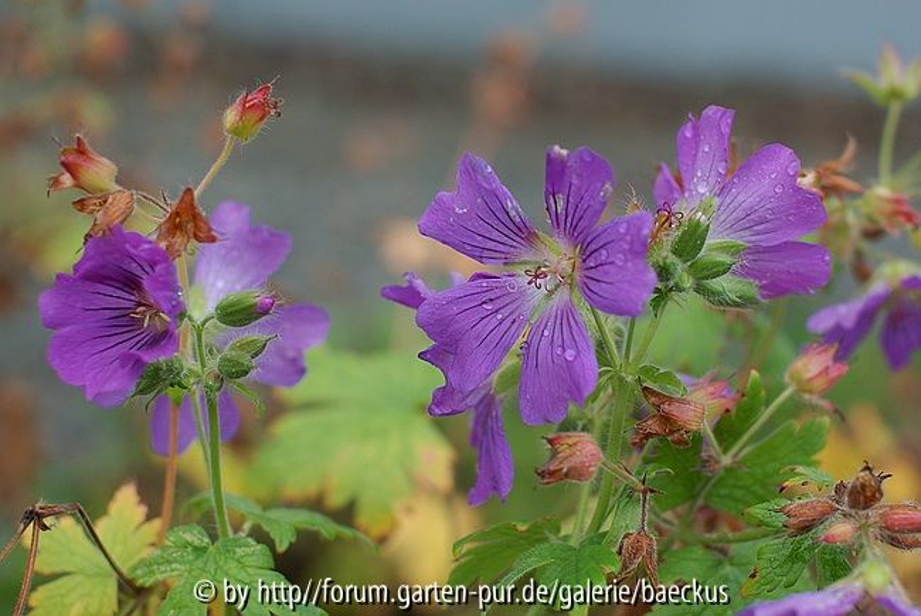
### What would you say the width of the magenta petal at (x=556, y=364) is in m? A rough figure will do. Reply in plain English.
I'd say 0.01 m.

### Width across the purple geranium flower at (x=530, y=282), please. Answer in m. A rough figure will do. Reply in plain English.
Somewhere near 0.04 m.

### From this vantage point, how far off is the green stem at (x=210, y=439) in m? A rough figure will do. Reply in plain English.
Estimated at 0.24 m.

